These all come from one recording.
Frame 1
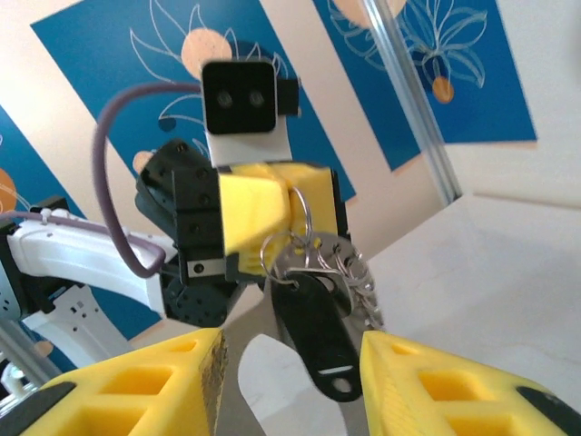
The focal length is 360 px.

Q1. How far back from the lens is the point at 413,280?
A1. 68.7 centimetres

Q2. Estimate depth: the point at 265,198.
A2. 13.5 centimetres

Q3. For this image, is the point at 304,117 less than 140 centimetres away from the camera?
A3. yes

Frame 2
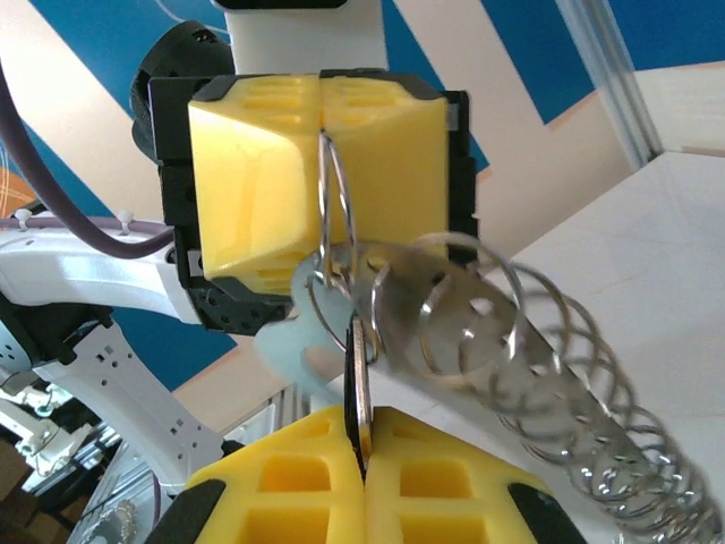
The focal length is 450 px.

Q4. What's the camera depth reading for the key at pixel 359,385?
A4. 7.7 centimetres

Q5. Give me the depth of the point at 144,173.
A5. 68.6 centimetres

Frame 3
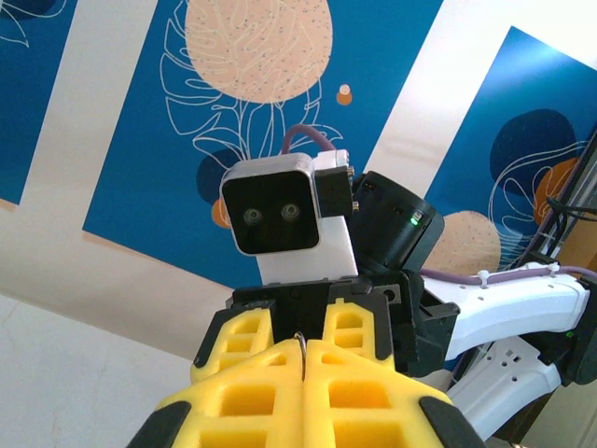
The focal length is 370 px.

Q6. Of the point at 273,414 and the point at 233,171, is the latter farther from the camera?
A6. yes

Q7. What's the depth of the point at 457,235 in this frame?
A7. 69.1 centimetres

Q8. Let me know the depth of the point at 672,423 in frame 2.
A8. 37.2 centimetres

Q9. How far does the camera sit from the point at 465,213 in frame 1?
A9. 80.4 centimetres

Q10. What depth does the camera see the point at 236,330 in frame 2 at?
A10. 26.9 centimetres

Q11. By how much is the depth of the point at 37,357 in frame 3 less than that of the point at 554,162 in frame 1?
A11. 12.3 centimetres

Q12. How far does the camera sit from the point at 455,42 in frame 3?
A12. 61.2 centimetres

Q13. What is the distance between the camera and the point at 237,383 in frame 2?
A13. 82.7 centimetres

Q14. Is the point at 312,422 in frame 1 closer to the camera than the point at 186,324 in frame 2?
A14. yes

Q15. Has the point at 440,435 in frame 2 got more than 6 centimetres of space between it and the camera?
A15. yes

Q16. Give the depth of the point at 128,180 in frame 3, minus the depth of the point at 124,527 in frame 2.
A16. -12.6 centimetres

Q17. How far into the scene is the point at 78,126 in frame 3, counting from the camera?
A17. 61.2 centimetres

